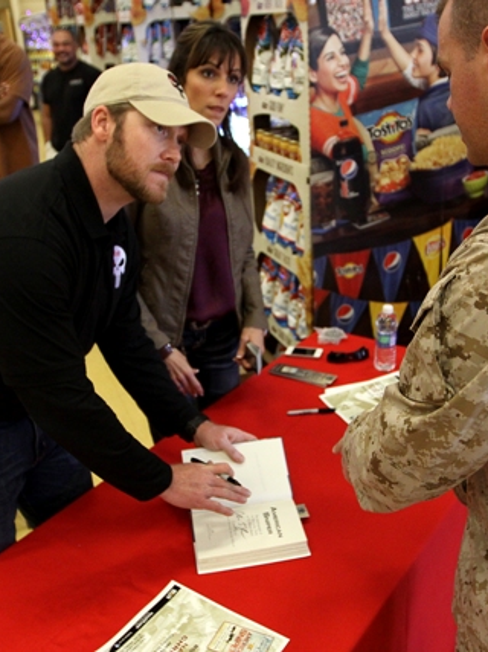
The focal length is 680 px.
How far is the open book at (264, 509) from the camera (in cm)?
144.2
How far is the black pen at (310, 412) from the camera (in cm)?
191.9
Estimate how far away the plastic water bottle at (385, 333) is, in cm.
217.2
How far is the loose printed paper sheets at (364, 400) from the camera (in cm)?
200.2
